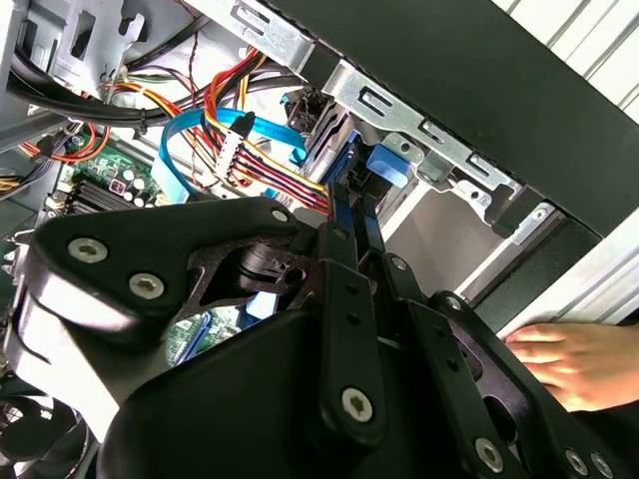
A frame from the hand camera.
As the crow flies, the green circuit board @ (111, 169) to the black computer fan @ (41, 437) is 0.227 m.
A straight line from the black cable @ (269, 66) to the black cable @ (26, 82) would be 0.119 m long.
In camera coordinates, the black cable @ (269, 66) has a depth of 0.219 m.
